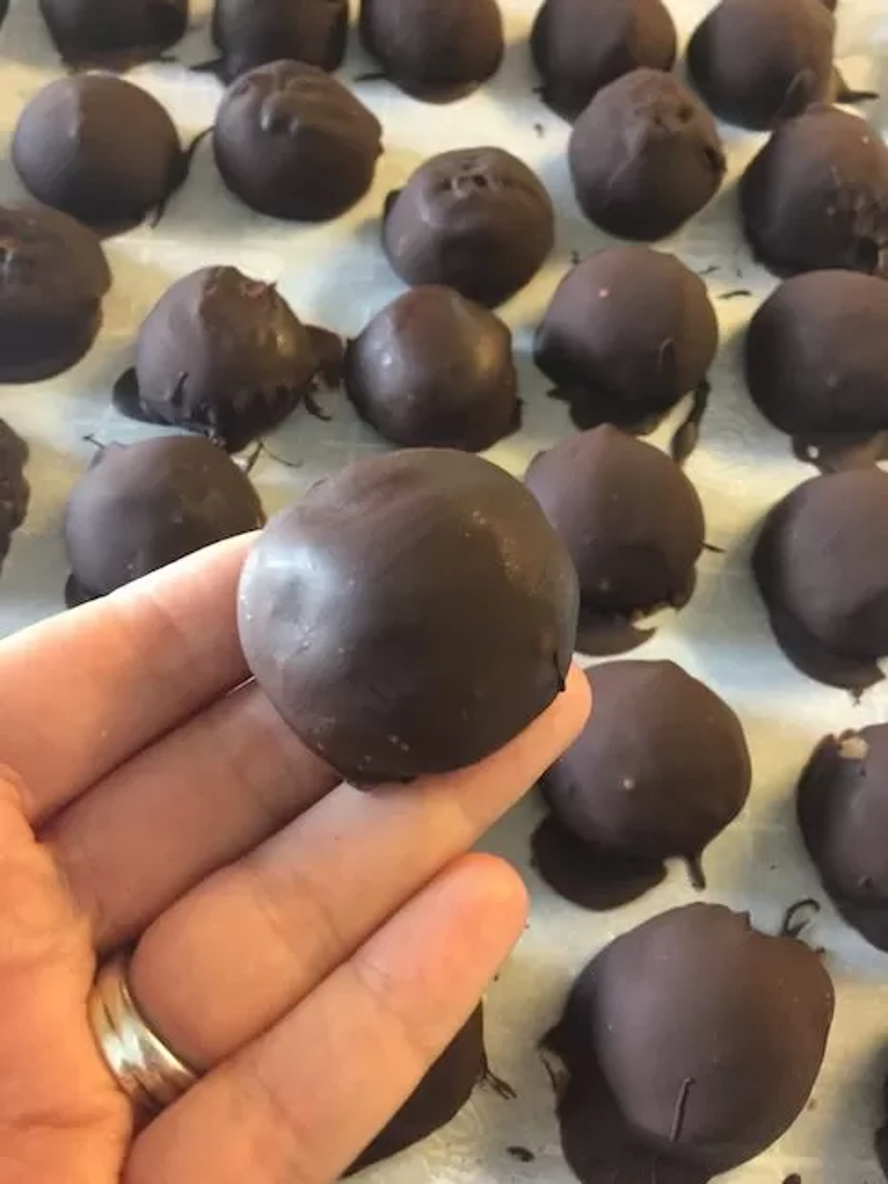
Input: Planning a pinch grasp: is the chocolate truffle seen at (408, 613) narrower than the 3 inches finger gap? Answer yes or no.
Output: yes
Input: What's the camera's distance to the chocolate truffle seen at (408, 613)? Roughly is fine. Write numbers in words.
Output: nine inches
